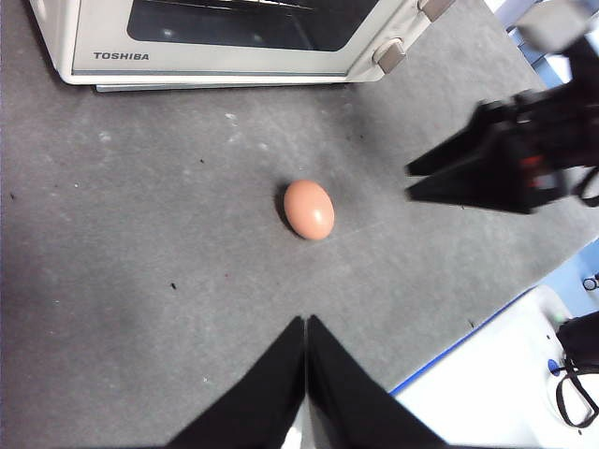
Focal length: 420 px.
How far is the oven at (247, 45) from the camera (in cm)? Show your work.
True size ≈ 36.3 cm
Edges: (46, 45), (411, 45)
Apparent size = 411 - 46 = 365 px
Depth = focal length · true size / apparent size = 420 · 36.3 / 365 = 41.8 cm
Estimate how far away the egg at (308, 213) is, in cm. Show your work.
True size ≈ 5.5 cm
Edges: (308, 181), (308, 239)
Apparent size = 239 - 181 = 58 px
Depth = focal length · true size / apparent size = 420 · 5.5 / 58 = 39.8 cm
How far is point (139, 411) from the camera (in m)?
0.272
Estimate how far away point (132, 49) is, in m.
0.320
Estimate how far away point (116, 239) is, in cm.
31.3
